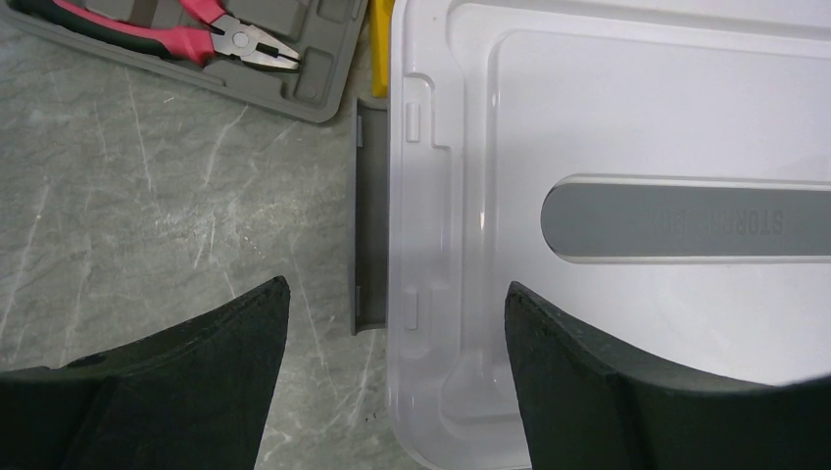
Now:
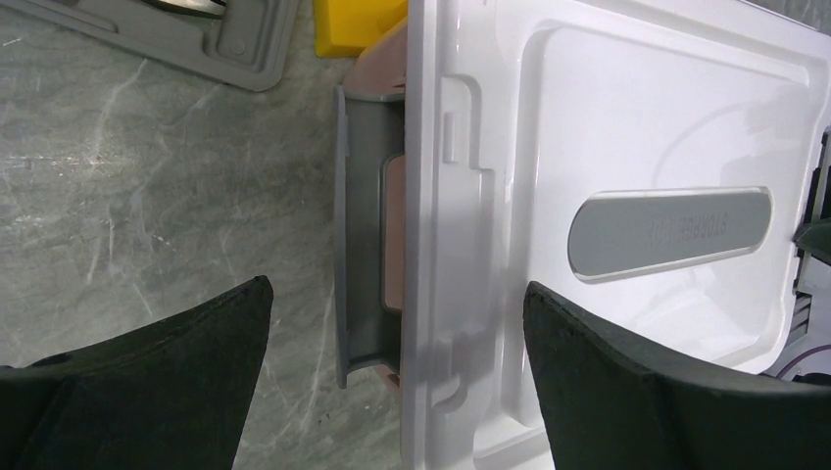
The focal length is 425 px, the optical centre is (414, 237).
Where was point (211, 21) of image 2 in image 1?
[290, 74]
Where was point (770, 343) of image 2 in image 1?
out of view
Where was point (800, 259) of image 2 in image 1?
out of view
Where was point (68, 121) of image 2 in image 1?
[194, 150]
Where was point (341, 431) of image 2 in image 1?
[387, 434]
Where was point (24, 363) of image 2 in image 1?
[149, 323]
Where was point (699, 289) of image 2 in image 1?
[732, 291]
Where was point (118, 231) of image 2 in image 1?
[217, 230]
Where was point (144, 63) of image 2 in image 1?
[246, 108]
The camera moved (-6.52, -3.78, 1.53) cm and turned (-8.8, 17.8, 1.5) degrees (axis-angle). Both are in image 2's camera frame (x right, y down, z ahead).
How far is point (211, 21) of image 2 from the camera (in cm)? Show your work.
In image 1: (290, 74)
Lens distortion: small
Without the rotation = (290, 74) rotated by (8.8, -17.8, -1.5) degrees = (101, -37)
Shift in x = 101 - 211 = -110 px
Pixels from centre = 101 - 414 = -313 px
Depth = (focal length * move right - pixels from centre * move ahead) / shift = (425 * (-6.52) - (-313) * 1.53) / (-110) = (-2771 - (-478.89)) / (-110) = -2292.11 / (-110) = 20.8 cm
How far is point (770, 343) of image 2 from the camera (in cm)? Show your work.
In image 1: out of view, so can't triangulate
Estimated depth ≈ 26.6 cm
